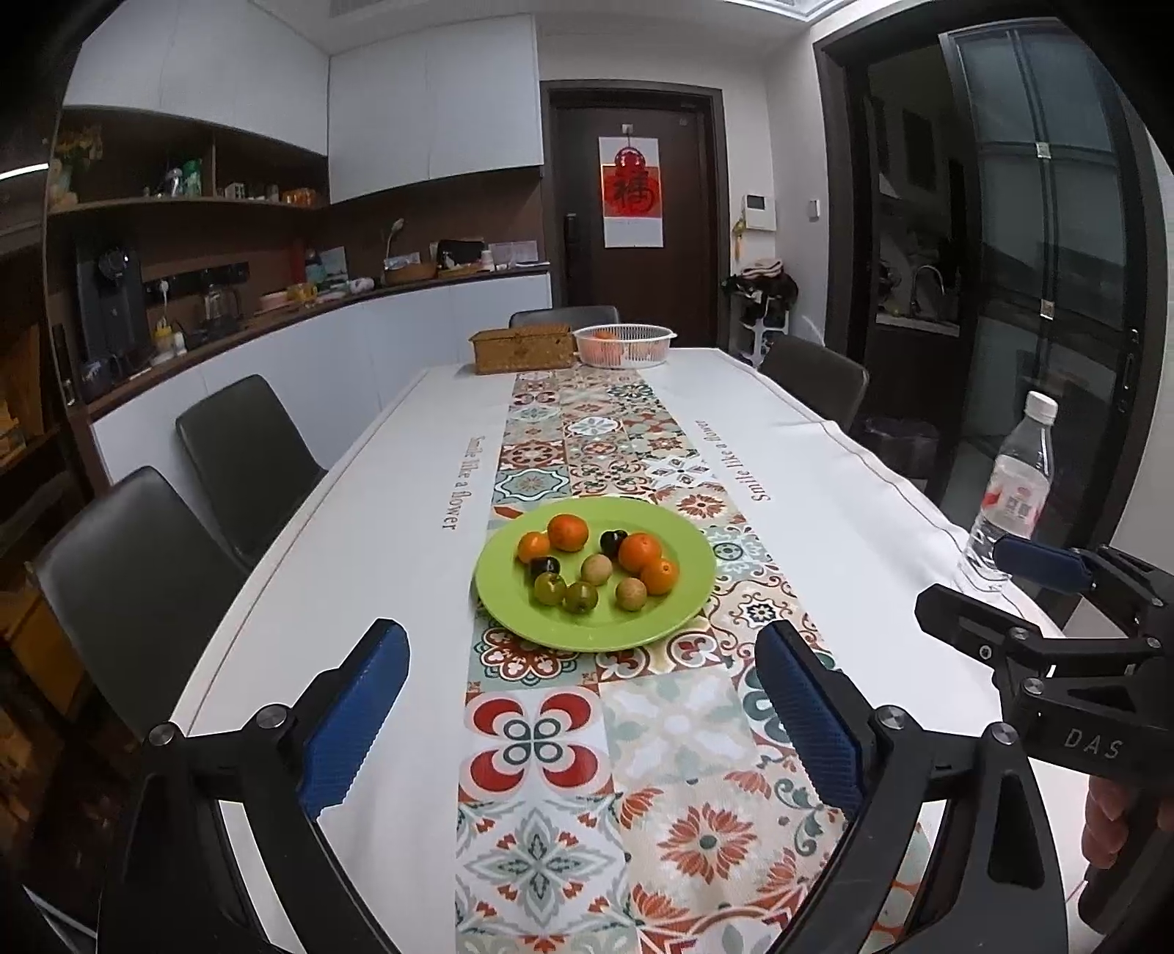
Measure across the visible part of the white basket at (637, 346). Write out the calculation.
Physical span ≈ 23.3 cm
Edge pixels: (577, 346), (669, 346)
Span in pixels = 669 - 577 = 92 px
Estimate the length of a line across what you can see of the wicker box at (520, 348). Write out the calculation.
Physical span ≈ 24.9 cm
Edge pixels: (475, 352), (573, 345)
Span in pixels = √((573 - 475)² + (352 - 345)²) = 98 px
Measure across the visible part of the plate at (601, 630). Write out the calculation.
Physical span ≈ 21.5 cm
Edge pixels: (475, 574), (715, 574)
Span in pixels = 715 - 475 = 240 px
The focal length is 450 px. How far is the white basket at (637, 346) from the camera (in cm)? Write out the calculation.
Distance from the camera = focal length × physical span / span in pixels = 450 × 23.3 / 92 = 114.0 cm
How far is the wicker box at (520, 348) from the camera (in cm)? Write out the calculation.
Distance from the camera = focal length × physical span / span in pixels = 450 × 24.9 / 98 = 114.3 cm
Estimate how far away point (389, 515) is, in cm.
53.5
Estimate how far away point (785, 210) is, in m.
1.840
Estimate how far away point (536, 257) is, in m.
2.003
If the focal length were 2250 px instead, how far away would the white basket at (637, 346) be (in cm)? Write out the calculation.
Distance from the camera = focal length × physical span / span in pixels = 2250 × 23.3 / 92 = 569.8 cm
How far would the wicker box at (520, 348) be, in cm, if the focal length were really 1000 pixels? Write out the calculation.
Distance from the camera = focal length × physical span / span in pixels = 1000 × 24.9 / 98 = 254.1 cm
